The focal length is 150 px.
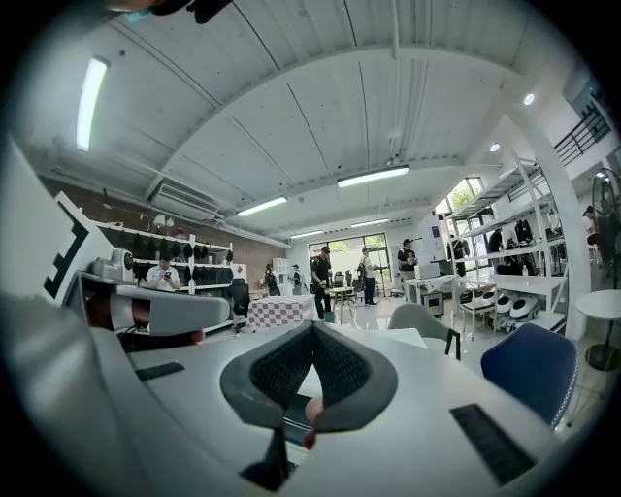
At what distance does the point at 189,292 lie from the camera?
213.2 cm

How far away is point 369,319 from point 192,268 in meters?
3.720

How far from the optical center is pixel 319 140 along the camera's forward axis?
6.024ft

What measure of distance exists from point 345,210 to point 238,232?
323.3 centimetres

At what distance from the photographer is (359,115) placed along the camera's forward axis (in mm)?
1440

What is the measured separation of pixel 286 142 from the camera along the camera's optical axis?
5.953 ft

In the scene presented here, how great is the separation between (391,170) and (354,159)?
2.169ft

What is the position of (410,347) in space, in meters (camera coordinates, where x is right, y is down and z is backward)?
(0.051, 0.052, -0.060)

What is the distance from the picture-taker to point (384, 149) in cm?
199.1

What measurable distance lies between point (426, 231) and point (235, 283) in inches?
231.64

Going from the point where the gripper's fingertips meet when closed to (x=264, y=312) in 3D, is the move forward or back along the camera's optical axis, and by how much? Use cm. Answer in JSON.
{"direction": "forward", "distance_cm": 170.4}

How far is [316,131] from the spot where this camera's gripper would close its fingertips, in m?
2.284

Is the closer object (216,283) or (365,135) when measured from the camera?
(365,135)

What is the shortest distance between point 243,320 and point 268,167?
313.1cm

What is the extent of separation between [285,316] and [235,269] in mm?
2252

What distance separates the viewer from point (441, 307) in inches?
82.75

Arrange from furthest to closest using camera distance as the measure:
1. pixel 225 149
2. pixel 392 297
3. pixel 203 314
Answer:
1. pixel 392 297
2. pixel 225 149
3. pixel 203 314

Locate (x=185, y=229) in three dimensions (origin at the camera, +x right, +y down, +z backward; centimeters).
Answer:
(-291.2, -44.2, -271.4)

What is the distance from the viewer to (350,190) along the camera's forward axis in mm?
3212

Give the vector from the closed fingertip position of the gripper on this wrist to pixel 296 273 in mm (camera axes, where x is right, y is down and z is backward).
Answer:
(-553, 754, -4676)

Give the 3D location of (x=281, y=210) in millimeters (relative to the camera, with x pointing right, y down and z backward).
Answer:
(-845, -1041, -3814)

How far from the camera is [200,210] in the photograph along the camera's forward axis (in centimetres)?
262.6

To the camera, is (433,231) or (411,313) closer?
(411,313)

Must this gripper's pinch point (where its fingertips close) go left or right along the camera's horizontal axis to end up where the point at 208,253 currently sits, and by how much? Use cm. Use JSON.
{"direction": "left", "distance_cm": 225.0}

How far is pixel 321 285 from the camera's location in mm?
3088

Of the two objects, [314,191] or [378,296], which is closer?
[314,191]

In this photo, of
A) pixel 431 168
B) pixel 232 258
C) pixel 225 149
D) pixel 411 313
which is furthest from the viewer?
pixel 232 258
